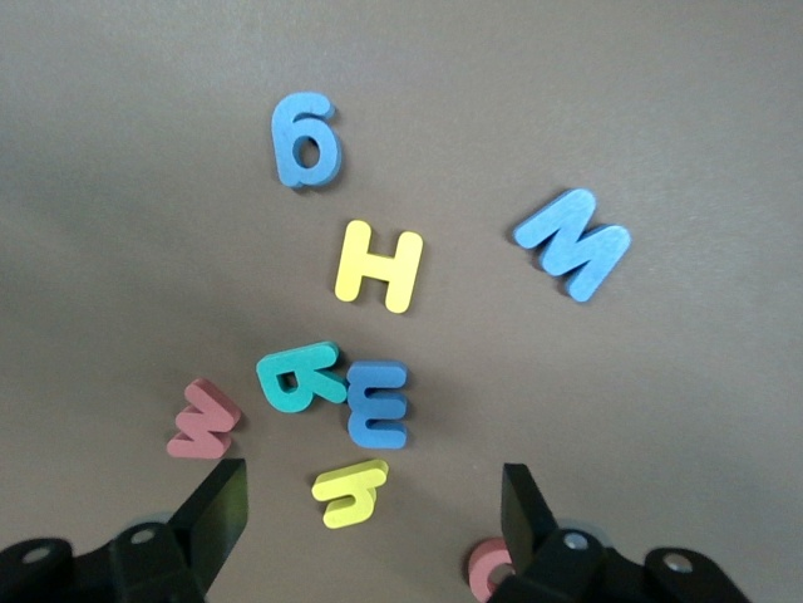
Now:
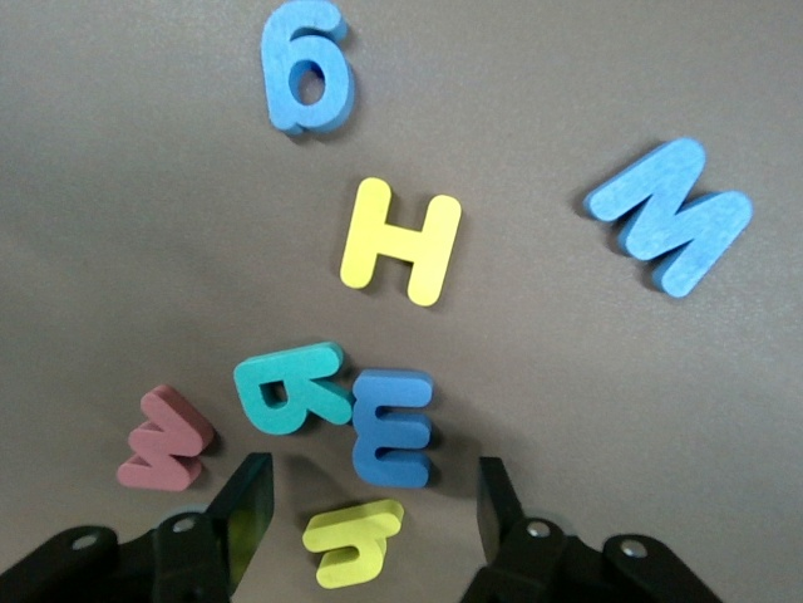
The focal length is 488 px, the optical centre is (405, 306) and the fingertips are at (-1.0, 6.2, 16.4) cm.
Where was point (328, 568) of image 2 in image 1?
[332, 513]
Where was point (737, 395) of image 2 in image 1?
[631, 371]
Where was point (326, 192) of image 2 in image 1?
[322, 230]
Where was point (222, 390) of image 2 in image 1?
[247, 380]
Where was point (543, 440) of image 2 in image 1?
[491, 410]
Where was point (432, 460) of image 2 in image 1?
[408, 427]
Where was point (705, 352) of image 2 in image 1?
[607, 340]
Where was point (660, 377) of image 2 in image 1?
[575, 360]
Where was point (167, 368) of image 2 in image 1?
[203, 365]
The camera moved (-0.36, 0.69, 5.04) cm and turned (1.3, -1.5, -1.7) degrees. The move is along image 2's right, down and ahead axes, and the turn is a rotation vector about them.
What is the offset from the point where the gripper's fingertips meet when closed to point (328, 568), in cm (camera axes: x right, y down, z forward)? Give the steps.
In image 1: (332, 513)
Lens distortion: small
With the camera's turn undone = (332, 513) rotated by (-1.3, 1.5, 1.7) degrees = (338, 523)
Disparity in y = 523 - 568 = -45 px
Pixels from centre = 523 - 306 = 217 px
Depth = (focal length * move down - pixels from centre * move ahead) / disparity = (488 * 0.69 - 217 * 5.04) / (-45) = (336.72 - 1093.68) / (-45) = -756.96 / (-45) = 16.8 cm
Right of the camera = (x - centre x) * depth / focal length = (328 - 405) * 16.8 / 488 = -2.7 cm
Down from the camera = (y - centre y) * depth / focal length = (568 - 306) * 16.8 / 488 = 9.0 cm
Offset = (right, down, depth) - fingertips = (-2.7, 9.0, 16.8) - (-1.0, 6.2, 16.4) = (-1.7, 2.8, 0.4) cm
Would closing now pinch that exact spot? no
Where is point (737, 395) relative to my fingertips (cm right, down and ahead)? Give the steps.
In image 1: (631, 371)
Lens distortion: small
With the camera's turn undone = (631, 371) rotated by (-1.3, 1.5, 1.7) degrees = (645, 390)
Disparity in x = 645 - 737 = -92 px
Pixels from centre = 645 - 405 = 240 px
Depth = (focal length * move right - pixels from centre * move ahead) / disparity = (488 * (-0.36) - 240 * 5.04) / (-92) = (-175.68 - 1209.6) / (-92) = -1385.28 / (-92) = 15.1 cm
Right of the camera = (x - centre x) * depth / focal length = (737 - 405) * 15.1 / 488 = 10.3 cm
Down from the camera = (y - centre y) * depth / focal length = (395 - 306) * 15.1 / 488 = 2.8 cm
Offset = (right, down, depth) - fingertips = (10.3, 2.8, 15.1) - (-1.0, 6.2, 16.4) = (11.3, -3.4, -1.3) cm
Would closing now pinch that exact spot? no
